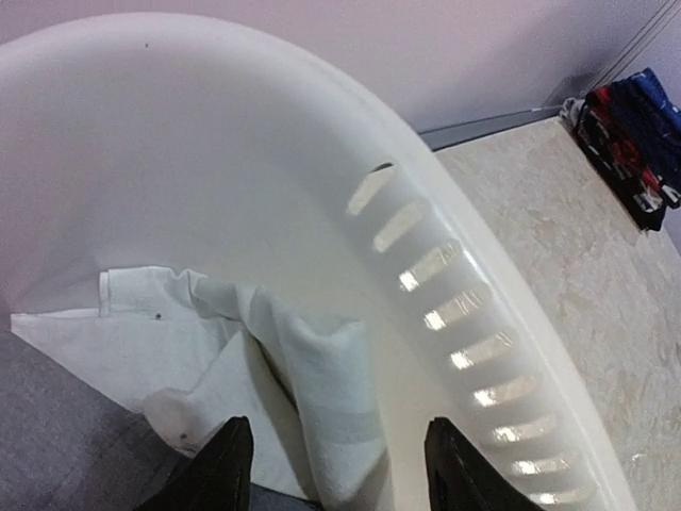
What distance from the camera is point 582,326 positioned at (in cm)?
31.3

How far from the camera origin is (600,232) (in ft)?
1.371

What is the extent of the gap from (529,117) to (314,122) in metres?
0.528

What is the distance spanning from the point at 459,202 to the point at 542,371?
0.048m

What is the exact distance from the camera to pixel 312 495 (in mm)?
125

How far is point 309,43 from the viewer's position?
0.168m

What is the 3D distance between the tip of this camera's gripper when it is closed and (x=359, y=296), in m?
0.046

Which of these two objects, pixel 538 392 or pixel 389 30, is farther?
pixel 389 30

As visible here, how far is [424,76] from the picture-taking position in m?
0.257

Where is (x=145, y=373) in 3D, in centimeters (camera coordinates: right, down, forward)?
(-10.1, 6.5, 16.5)

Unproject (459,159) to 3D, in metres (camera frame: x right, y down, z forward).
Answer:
(0.126, -0.094, 0.354)

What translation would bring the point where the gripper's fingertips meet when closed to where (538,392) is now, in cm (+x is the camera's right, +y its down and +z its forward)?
(4.9, -1.7, -1.7)

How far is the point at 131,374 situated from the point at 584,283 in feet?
1.414

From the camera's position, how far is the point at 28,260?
0.118 meters

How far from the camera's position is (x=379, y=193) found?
96 mm

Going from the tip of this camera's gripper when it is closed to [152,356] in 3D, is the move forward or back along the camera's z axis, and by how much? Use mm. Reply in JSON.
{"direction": "forward", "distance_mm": 79}

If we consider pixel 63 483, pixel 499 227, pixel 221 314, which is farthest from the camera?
pixel 499 227

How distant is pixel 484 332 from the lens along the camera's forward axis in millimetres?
84

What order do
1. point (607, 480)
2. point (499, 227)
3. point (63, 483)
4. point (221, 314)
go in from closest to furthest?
point (607, 480) < point (63, 483) < point (221, 314) < point (499, 227)

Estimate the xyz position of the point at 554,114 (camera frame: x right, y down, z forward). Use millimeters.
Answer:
(400, -249, 553)

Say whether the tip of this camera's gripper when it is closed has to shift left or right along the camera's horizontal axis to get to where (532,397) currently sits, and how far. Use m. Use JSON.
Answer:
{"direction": "right", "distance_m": 0.048}

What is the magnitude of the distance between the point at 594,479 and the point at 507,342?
5.0 centimetres

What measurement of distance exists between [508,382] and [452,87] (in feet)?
0.963

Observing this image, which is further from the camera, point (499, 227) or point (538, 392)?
point (499, 227)

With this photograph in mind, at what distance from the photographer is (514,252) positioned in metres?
0.318

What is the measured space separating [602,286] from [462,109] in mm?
274

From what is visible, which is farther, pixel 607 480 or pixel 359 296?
pixel 359 296
